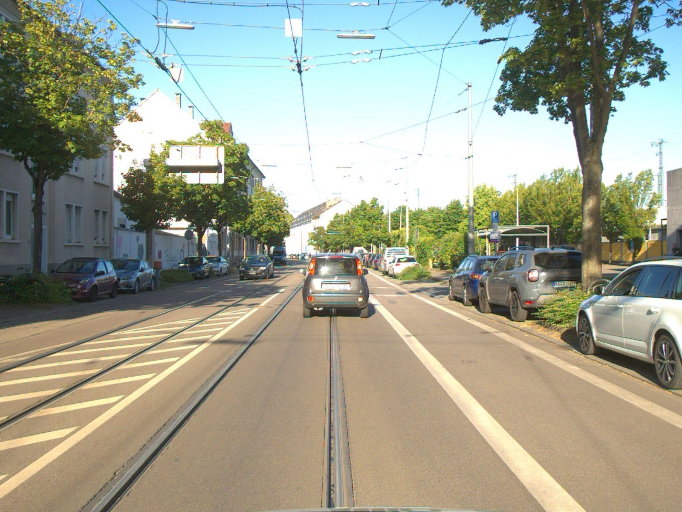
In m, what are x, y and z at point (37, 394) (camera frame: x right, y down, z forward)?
(-3.43, 1.48, 7.83)

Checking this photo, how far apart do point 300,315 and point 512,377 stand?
887 centimetres

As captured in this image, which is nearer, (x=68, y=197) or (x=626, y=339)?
(x=626, y=339)

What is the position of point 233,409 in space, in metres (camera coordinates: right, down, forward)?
(-1.08, 1.47, 6.94)

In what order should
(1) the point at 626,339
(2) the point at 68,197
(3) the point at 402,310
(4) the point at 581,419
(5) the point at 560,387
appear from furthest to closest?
(2) the point at 68,197, (3) the point at 402,310, (1) the point at 626,339, (5) the point at 560,387, (4) the point at 581,419

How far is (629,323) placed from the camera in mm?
9155

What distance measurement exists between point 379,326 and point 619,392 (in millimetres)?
7131

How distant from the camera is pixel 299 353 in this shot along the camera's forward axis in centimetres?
1069

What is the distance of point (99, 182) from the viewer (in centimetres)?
3556

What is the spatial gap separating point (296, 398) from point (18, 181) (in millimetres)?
22860

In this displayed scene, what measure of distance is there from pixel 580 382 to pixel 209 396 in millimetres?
4431

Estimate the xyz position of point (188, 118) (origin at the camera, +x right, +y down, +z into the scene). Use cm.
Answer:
(-1635, -1405, 7394)

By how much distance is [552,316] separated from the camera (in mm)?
13491

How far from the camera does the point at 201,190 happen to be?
46334mm

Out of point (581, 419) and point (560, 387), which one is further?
point (560, 387)

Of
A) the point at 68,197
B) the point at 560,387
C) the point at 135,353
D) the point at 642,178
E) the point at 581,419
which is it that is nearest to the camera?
the point at 581,419

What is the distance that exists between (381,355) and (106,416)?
4785 millimetres

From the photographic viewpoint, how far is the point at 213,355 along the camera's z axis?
1044cm

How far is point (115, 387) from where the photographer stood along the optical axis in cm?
803

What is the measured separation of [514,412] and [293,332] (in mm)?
7306

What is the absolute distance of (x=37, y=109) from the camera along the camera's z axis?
23.3 meters

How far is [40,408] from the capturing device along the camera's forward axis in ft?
22.6

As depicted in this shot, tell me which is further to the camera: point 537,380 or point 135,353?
point 135,353
